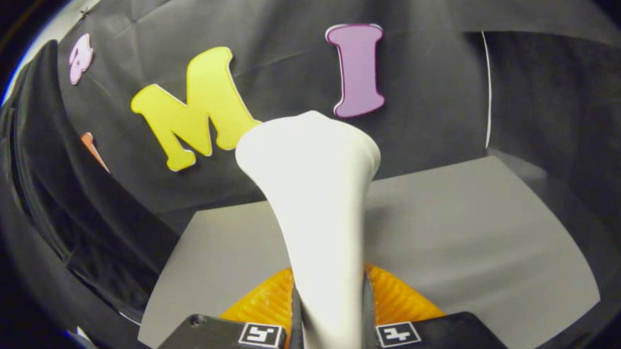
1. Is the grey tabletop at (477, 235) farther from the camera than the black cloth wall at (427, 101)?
No.
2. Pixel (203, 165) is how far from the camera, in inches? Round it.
27 inches.
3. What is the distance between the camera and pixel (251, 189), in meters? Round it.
0.74 meters.
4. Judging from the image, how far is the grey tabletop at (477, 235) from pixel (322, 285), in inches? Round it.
7 inches.
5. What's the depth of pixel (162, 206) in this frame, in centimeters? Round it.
79 centimeters.
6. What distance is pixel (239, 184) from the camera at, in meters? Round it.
0.73 meters.
